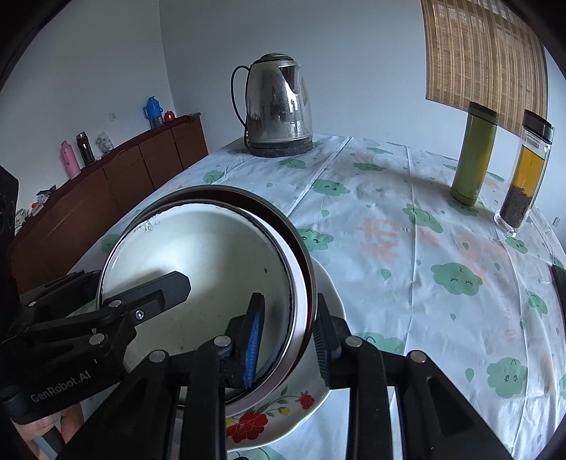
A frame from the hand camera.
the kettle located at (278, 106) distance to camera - 405 mm
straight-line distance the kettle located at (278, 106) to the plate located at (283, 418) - 503 mm
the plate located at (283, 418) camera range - 89 mm
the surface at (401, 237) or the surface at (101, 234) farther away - the surface at (101, 234)
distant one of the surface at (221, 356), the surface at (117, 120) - the surface at (117, 120)
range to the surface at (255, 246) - 113 mm
